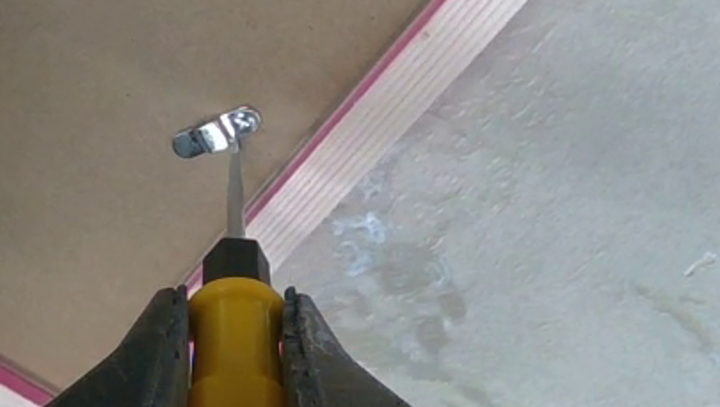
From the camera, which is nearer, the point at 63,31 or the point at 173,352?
the point at 173,352

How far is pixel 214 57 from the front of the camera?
0.624 feet

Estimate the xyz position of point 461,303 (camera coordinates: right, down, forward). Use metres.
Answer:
(0.028, 0.029, 0.232)

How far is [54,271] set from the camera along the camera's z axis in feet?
0.696

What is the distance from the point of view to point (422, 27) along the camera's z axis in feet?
0.594

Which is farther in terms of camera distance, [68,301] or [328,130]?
[68,301]

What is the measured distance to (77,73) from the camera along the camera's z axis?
7.47 inches

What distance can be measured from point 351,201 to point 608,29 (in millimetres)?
77

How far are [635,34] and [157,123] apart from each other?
0.393 feet

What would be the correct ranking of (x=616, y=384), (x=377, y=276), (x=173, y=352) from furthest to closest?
(x=616, y=384)
(x=377, y=276)
(x=173, y=352)

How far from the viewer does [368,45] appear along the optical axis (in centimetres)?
19.1

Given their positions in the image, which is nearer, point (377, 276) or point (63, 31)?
point (63, 31)

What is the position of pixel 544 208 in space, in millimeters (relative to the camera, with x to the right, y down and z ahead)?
(49, 1, 218)

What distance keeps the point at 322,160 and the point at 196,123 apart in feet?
0.111

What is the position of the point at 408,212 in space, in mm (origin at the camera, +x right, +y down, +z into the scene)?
(12, 2, 216)

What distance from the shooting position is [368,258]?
0.223m

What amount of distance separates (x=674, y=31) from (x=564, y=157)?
0.040m

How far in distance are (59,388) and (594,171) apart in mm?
171

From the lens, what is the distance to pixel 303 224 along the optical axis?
0.203 m

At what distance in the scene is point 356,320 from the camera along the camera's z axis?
23.5 centimetres

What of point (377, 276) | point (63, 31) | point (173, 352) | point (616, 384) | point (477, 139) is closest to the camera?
point (173, 352)

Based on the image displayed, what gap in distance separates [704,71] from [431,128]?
0.067 metres

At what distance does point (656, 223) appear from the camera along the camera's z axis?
221 millimetres
